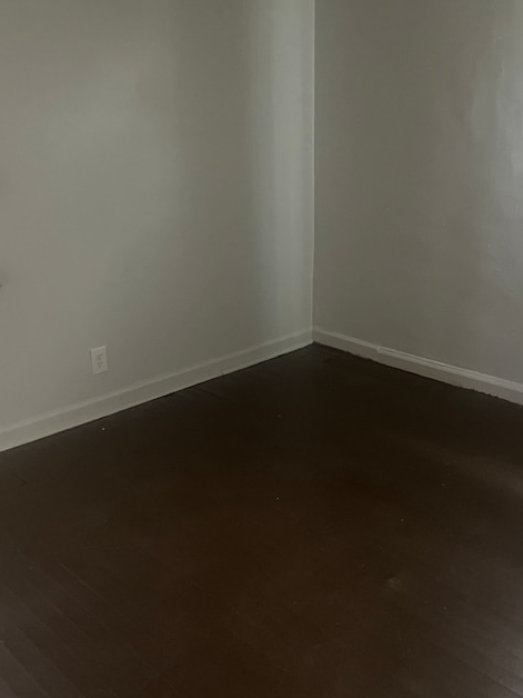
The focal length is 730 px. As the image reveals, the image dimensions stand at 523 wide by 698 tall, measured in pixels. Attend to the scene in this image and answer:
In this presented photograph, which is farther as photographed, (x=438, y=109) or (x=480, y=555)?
(x=438, y=109)

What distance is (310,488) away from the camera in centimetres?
259

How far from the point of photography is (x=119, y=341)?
3.18 metres

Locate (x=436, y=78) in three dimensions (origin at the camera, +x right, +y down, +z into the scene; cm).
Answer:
(78, -120, 316)

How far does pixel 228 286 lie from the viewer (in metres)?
3.56

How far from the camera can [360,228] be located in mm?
3682

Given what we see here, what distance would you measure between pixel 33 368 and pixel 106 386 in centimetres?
36

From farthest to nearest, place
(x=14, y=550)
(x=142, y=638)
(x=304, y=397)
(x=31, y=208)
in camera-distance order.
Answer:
(x=304, y=397)
(x=31, y=208)
(x=14, y=550)
(x=142, y=638)

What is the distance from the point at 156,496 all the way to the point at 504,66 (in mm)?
2175

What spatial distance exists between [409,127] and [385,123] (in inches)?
5.4

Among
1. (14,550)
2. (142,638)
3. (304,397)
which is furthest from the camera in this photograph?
(304,397)

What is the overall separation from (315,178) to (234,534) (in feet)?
6.94

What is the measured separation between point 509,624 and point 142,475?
1.34m

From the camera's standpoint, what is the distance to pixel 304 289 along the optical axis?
3.97 m

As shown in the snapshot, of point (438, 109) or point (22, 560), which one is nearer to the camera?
point (22, 560)

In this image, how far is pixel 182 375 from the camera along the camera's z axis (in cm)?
345

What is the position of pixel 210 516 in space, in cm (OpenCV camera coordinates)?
(-17, 55, 245)

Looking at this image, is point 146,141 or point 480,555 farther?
point 146,141

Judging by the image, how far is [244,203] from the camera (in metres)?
3.53

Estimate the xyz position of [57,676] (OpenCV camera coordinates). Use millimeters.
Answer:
(-486, 777, 1813)

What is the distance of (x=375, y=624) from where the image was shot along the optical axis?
1.95 m

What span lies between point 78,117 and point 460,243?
1730 millimetres

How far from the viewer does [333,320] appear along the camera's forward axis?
3959 mm
